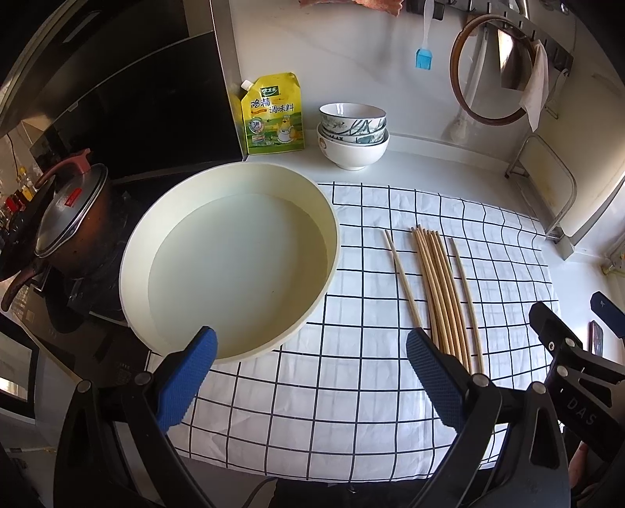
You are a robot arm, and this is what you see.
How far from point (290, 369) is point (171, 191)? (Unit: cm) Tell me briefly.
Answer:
30.4 centimetres
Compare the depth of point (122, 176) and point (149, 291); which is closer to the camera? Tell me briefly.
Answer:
I'd say point (149, 291).
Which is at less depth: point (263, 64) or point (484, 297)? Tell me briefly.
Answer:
Point (484, 297) is nearer.
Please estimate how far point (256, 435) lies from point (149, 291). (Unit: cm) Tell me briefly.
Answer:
23.8 centimetres or so.
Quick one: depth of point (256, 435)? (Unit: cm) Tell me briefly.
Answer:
The camera is 20.8 centimetres from point (256, 435).
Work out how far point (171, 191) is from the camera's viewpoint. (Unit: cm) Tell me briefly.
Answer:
I'd estimate 30.8 centimetres.
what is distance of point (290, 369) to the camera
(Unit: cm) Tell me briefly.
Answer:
That's 25.3 centimetres.
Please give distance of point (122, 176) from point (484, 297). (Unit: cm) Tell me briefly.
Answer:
It's about 86.0 centimetres.
